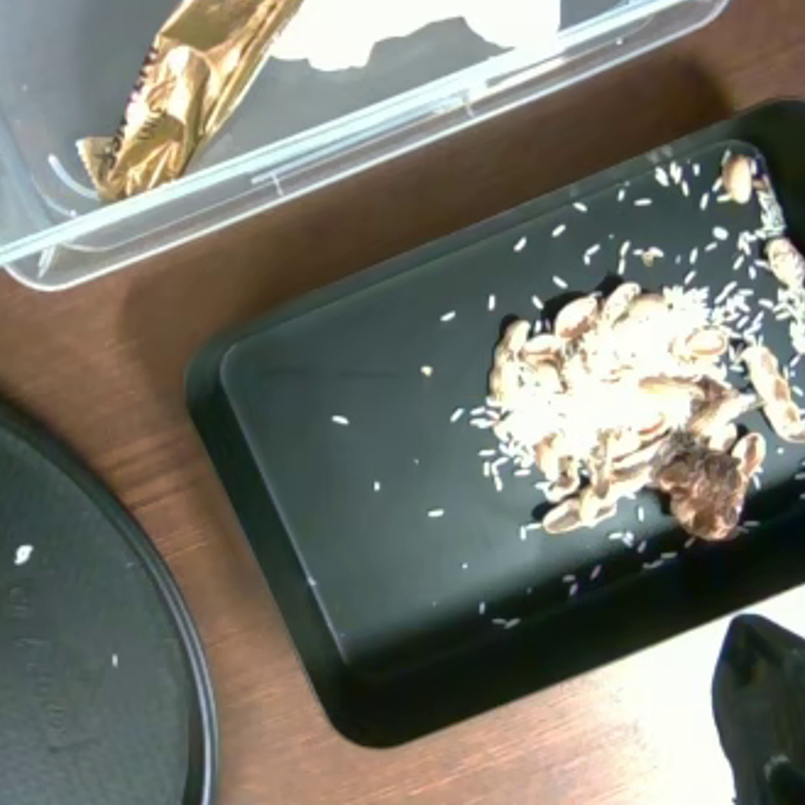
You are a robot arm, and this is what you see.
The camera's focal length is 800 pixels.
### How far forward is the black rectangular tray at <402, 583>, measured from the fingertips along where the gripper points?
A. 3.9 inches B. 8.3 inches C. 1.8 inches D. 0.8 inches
B. 8.3 inches

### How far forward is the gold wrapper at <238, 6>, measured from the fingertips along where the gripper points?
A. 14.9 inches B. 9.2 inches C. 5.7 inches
B. 9.2 inches

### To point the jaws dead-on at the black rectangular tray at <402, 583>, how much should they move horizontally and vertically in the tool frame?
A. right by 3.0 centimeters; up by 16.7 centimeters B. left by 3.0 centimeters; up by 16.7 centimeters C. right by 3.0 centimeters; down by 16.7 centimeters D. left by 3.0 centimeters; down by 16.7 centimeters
C. right by 3.0 centimeters; down by 16.7 centimeters

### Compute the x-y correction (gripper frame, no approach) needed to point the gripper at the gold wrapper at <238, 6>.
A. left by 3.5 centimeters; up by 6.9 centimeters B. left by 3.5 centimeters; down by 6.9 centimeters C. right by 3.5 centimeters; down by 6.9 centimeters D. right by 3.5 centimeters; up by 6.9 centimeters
A. left by 3.5 centimeters; up by 6.9 centimeters

